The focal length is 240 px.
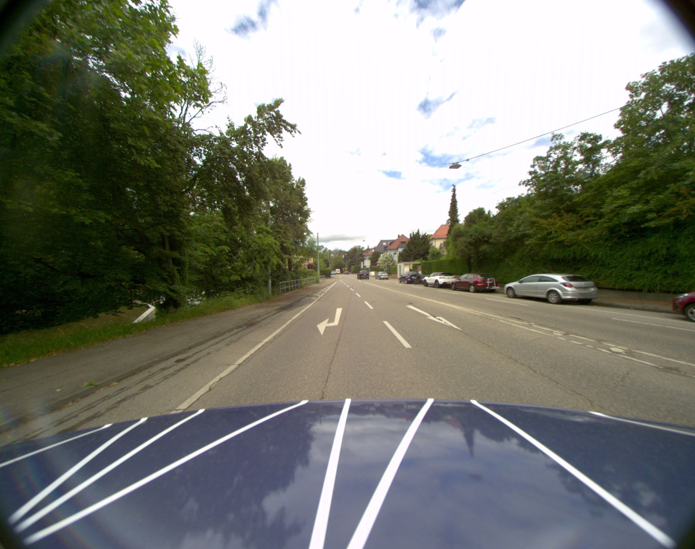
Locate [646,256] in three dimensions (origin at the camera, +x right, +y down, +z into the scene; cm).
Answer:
(1266, -88, 1039)

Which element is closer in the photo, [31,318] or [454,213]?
[31,318]

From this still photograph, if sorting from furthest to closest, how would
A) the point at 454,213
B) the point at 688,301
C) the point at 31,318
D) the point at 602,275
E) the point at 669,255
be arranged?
the point at 454,213 → the point at 31,318 → the point at 602,275 → the point at 669,255 → the point at 688,301

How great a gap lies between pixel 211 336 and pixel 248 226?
3371mm

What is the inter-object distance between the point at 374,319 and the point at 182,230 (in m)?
6.39

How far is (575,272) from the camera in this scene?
13.8 m

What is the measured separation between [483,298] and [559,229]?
544cm

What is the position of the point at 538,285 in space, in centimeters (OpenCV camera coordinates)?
(944, 42, 1217)

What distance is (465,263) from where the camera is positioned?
24170 mm

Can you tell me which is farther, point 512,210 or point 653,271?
point 512,210

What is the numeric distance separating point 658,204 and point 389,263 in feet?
143

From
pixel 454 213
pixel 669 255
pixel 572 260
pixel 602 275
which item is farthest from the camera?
pixel 454 213

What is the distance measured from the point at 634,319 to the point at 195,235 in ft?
50.8

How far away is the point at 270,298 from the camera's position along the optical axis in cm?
1605

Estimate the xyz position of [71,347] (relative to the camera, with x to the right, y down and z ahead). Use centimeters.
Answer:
(-602, 152, 530)

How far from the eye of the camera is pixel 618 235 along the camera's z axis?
1145 centimetres

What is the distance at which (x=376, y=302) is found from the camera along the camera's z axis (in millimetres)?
13408

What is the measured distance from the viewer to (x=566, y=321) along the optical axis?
7779 mm

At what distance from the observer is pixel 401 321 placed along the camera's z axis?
8297mm

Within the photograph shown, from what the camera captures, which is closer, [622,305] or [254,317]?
[254,317]

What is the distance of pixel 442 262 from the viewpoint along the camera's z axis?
29084mm

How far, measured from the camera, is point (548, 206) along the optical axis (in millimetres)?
15367

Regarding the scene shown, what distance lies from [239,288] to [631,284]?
19275mm
